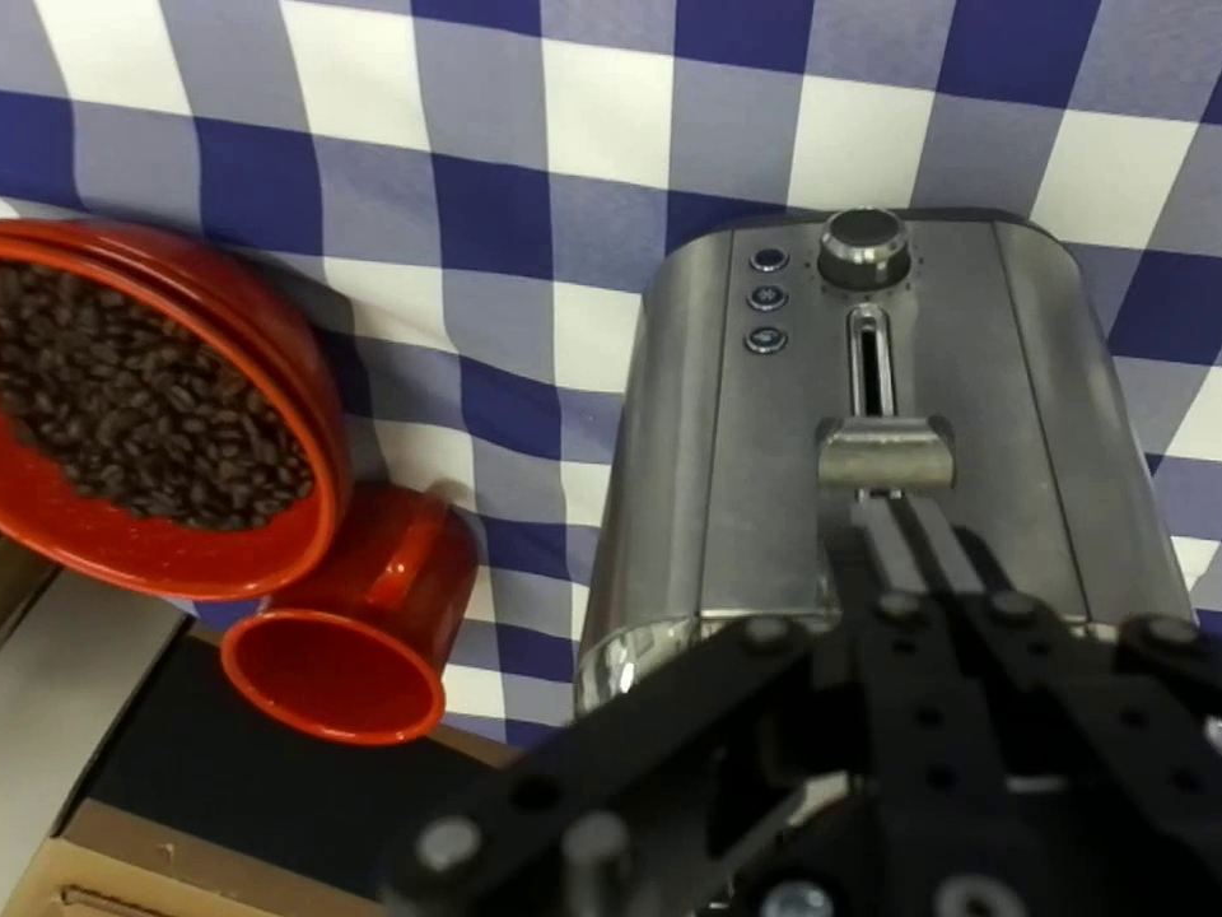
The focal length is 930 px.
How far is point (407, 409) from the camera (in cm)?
38.6
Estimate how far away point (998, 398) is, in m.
0.233
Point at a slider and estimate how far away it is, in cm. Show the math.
Pixel: (885, 456)
Opposite edges: (819, 454), (951, 454)
Size in the image = 951 - 819 = 132 px
True size ~ 2.7 cm
Distance from the camera = focal length * true size / size in the image = 930 * 2.7 / 132 = 19.0 cm
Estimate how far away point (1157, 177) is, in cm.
29.4
